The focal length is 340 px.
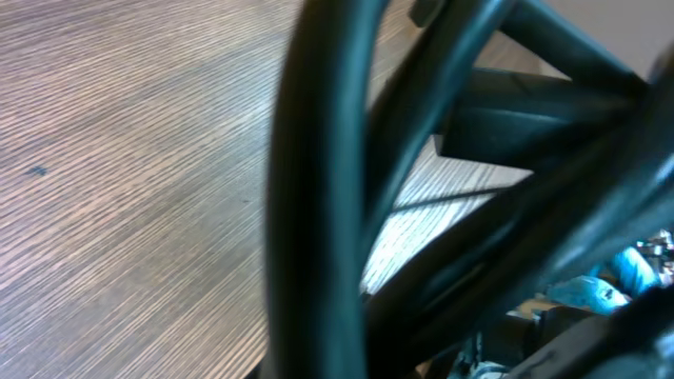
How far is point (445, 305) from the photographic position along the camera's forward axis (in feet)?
0.23

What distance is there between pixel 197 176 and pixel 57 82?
0.10 metres

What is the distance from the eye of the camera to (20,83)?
18.6 centimetres

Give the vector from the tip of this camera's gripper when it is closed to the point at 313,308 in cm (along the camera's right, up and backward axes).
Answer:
(-0.3, 1.3, 3.5)

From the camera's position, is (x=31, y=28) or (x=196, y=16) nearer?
(x=31, y=28)

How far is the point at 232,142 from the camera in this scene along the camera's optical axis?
0.26 m

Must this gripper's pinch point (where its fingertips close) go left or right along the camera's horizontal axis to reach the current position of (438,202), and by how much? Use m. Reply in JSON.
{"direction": "right", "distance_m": 0.130}

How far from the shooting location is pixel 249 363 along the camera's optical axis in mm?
264

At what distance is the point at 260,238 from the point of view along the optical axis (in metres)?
0.28

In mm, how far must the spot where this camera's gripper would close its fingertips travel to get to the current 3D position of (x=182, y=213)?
179

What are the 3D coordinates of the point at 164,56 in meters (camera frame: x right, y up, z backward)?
(-0.119, 0.093, -0.234)

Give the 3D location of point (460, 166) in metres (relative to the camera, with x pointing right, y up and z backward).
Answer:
(0.172, 0.033, -0.477)

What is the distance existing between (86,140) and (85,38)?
63mm

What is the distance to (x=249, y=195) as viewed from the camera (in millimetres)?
270

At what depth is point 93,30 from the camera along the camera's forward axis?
0.684ft

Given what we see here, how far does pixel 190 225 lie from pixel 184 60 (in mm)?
118

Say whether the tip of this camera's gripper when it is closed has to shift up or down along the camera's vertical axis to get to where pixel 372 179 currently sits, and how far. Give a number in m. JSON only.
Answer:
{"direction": "up", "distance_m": 0.036}

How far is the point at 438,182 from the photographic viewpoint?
0.44 meters

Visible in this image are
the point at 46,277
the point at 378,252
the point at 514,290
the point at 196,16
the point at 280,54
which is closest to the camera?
the point at 514,290

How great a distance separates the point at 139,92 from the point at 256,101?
8.5 centimetres

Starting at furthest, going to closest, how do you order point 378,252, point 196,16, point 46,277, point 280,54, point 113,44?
point 378,252 → point 280,54 → point 196,16 → point 113,44 → point 46,277

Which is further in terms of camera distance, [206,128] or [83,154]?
[206,128]

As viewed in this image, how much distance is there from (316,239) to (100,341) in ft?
0.71

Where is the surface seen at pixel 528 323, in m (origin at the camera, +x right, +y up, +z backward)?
(0.226, -0.158, -0.403)

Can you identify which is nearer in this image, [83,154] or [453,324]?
[453,324]

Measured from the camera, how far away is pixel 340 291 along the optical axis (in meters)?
0.06

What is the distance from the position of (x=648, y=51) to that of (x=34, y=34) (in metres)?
0.83
